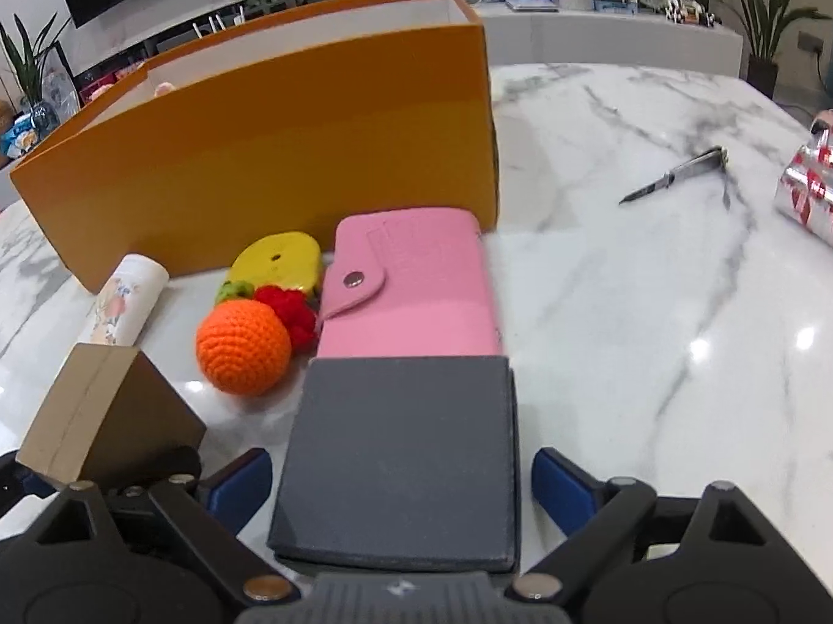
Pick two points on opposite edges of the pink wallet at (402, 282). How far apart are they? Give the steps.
Real size: about 7.6 cm
Endpoints: (324, 283), (489, 281)
Apparent size = sqrt((489 - 324)^2 + (283 - 281)^2) = 165 px
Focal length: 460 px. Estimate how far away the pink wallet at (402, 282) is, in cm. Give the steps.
Distance = focal length * real size / apparent size = 460 * 7.6 / 165 = 21.2 cm
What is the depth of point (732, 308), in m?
0.189
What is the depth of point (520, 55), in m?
1.192
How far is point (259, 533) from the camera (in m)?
0.157
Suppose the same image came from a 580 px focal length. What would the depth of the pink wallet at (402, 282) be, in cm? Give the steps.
Distance = focal length * real size / apparent size = 580 * 7.6 / 165 = 26.7 cm
